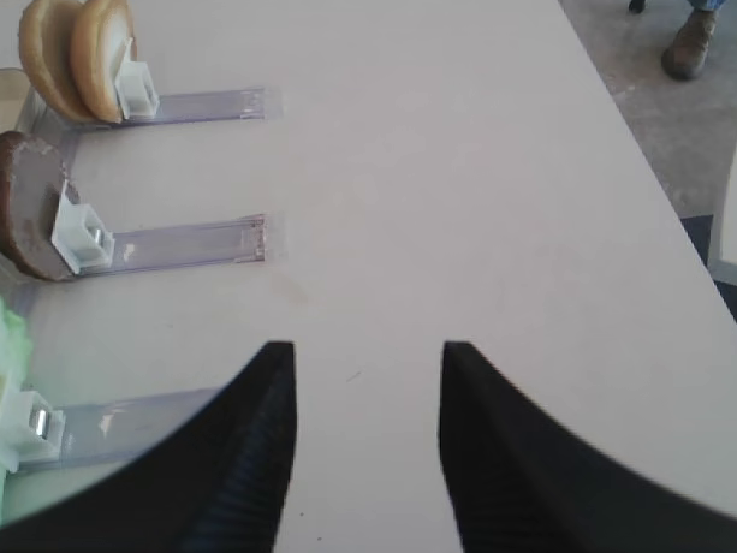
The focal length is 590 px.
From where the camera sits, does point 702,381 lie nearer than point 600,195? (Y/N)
Y
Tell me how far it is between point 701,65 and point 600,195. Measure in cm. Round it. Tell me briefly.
Somewhere around 194 cm.
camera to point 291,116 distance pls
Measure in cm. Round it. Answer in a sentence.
I'd say 48 cm.
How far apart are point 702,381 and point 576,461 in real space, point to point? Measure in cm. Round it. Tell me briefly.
Around 31 cm.
